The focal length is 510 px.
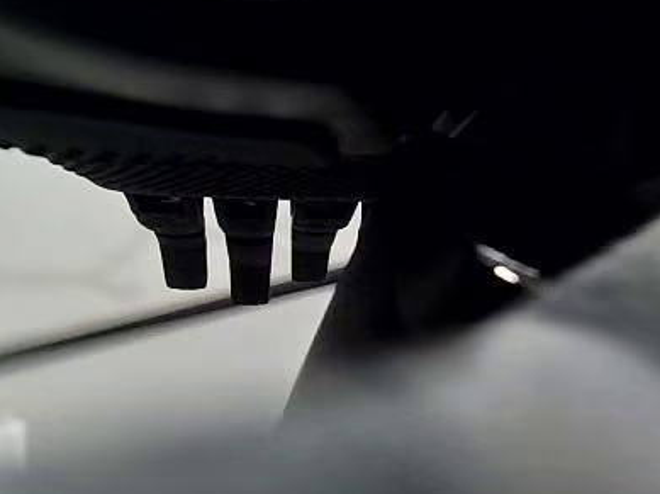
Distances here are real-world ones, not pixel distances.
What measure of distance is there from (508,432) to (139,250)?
852 millimetres

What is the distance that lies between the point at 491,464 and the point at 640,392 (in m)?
0.024

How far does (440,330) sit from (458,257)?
0.012 metres

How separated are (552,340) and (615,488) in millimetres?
23

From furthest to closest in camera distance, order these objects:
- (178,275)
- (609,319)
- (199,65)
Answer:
(178,275)
(609,319)
(199,65)

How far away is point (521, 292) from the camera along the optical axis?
0.079 meters

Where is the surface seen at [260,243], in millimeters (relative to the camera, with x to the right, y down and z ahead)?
(-21, -1, 153)

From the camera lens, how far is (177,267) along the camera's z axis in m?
0.153

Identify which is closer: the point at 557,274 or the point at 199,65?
the point at 199,65

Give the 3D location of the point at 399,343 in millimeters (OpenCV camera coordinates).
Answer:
(12, 17, 88)

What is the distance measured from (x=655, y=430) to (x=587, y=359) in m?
0.013

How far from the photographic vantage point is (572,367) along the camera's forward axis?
0.076m

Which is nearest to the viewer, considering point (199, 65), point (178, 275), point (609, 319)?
point (199, 65)

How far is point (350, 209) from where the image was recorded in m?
0.118

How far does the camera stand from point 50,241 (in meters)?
0.780

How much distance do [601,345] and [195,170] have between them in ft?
0.207

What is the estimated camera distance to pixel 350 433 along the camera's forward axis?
0.294 ft

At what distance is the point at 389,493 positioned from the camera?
0.085 meters

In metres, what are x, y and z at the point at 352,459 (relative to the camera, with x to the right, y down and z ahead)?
(0.004, 0.038, 0.089)

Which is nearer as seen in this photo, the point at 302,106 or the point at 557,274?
the point at 302,106

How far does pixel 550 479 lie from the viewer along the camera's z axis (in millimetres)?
76

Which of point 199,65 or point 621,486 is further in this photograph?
point 621,486

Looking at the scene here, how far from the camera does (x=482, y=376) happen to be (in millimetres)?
80
